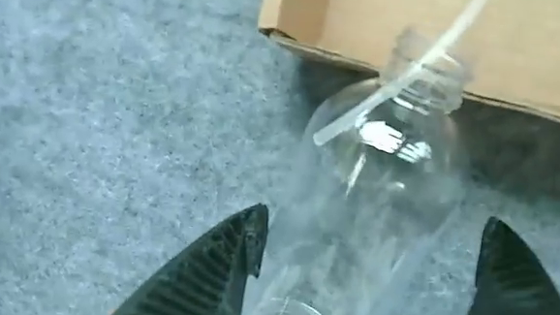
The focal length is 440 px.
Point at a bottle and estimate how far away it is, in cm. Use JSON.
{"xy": [371, 195], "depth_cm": 14.9}
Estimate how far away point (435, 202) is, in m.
0.145
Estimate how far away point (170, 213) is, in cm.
16.9
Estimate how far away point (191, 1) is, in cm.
16.4
